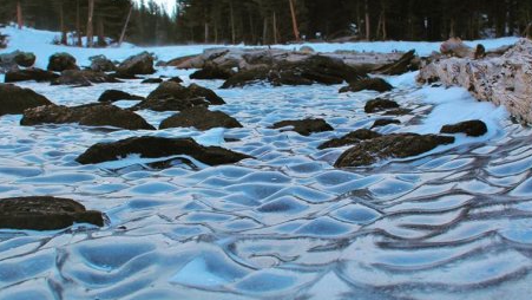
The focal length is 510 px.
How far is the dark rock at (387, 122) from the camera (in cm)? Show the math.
Opposite edges: (371, 126), (401, 122)
Actual span ≈ 39.2 cm
Apparent span = √((401 − 371)² + (126 − 122)²) = 30 px
Depth = focal length × actual span ÷ apparent span = 510 × 39.2 ÷ 30 = 666.4 cm
